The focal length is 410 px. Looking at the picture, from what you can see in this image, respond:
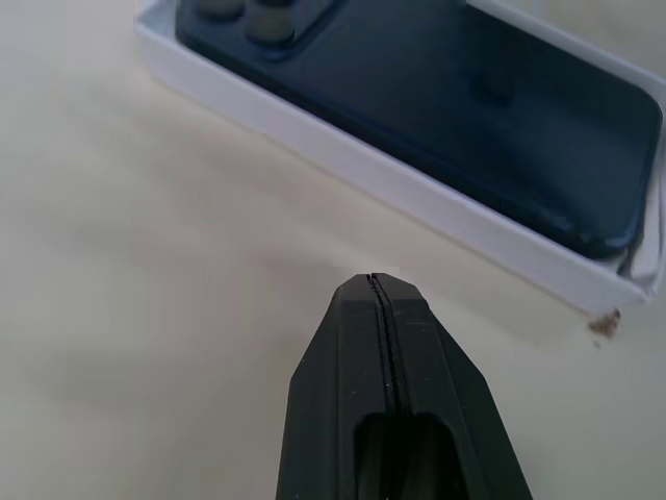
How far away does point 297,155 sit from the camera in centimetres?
13.1

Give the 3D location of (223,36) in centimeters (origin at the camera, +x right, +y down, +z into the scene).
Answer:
(-3.3, -6.5, 12.3)

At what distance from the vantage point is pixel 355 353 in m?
0.06

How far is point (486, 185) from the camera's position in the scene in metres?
0.11

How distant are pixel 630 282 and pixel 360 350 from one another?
92mm

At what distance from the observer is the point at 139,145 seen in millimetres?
125

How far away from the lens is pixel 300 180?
12.8 centimetres

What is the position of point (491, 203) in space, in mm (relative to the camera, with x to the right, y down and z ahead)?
(44, -13, 115)

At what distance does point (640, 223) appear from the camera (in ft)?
0.39

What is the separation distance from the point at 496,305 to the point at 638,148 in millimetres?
71

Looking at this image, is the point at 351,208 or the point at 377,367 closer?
the point at 377,367

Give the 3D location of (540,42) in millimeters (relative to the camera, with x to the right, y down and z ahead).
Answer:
(75, -76, 148)

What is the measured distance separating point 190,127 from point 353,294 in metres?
0.09

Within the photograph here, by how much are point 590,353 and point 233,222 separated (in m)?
0.11

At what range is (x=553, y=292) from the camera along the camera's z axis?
0.402ft

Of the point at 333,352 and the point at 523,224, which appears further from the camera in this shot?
the point at 523,224

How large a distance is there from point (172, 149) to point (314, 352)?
0.09 m

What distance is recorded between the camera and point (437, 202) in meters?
0.12

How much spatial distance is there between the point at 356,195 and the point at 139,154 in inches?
2.64

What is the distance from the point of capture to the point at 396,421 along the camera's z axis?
0.06m

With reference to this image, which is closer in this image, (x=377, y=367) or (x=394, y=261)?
(x=377, y=367)
